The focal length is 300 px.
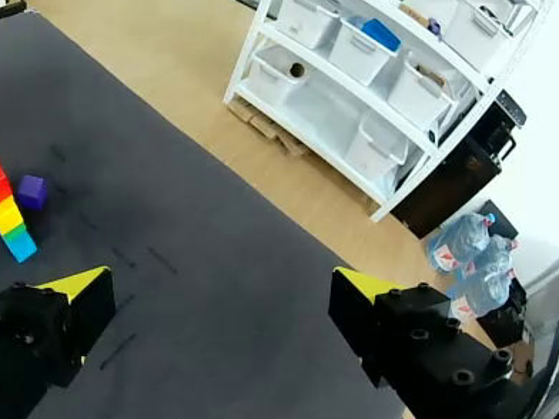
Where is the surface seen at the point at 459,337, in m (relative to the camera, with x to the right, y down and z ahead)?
(0.051, 0.037, 0.067)

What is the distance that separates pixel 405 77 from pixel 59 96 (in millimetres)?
1262

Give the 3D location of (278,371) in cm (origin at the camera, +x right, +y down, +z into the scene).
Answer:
(0.6, 19.5, 32.6)

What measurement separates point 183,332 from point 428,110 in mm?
1299

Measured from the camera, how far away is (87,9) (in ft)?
5.22

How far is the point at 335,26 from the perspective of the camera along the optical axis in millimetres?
1225

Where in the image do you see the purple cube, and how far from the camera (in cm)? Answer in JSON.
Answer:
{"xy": [30, 191], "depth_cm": 26.7}

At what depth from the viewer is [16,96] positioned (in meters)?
0.34

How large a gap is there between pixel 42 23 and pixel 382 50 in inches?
48.60

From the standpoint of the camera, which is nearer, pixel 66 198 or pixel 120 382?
pixel 120 382

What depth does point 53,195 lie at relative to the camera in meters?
0.31

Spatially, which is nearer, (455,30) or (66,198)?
(66,198)

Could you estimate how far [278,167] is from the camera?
1539 mm

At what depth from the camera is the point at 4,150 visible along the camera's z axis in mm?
295

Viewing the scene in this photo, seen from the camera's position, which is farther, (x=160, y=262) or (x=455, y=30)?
(x=455, y=30)

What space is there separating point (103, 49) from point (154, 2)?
986 mm

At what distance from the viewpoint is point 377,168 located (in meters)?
1.49

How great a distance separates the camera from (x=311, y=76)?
69.33 inches
